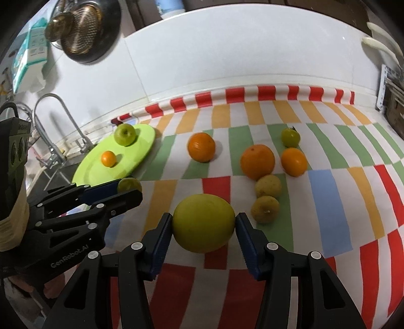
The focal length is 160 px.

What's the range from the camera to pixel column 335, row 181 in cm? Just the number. 14.4
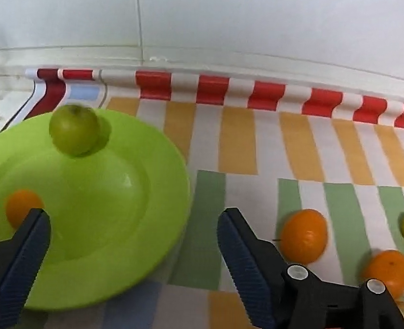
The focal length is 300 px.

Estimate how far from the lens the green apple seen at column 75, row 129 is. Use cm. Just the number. 25.7
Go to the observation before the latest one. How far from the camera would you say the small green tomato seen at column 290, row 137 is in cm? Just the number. 18.9
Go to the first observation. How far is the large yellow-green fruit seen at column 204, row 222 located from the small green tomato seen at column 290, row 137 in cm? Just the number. 17.1
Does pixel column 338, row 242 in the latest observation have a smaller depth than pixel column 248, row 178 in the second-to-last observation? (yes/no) No
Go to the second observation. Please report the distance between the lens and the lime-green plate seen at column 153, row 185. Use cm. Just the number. 24.8
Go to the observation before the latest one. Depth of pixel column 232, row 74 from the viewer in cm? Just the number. 30.5
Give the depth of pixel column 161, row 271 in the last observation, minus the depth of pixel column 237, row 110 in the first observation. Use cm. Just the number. -10.4
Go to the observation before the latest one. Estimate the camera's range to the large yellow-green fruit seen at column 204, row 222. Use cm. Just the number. 10.3
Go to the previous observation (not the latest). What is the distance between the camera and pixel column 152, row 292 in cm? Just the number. 11.5
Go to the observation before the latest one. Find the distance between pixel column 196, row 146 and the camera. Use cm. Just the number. 20.2
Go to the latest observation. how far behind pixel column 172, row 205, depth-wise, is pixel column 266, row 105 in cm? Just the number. 12.4
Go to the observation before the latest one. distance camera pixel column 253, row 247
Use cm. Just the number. 7.6
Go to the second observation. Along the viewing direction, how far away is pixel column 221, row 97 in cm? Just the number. 35.2
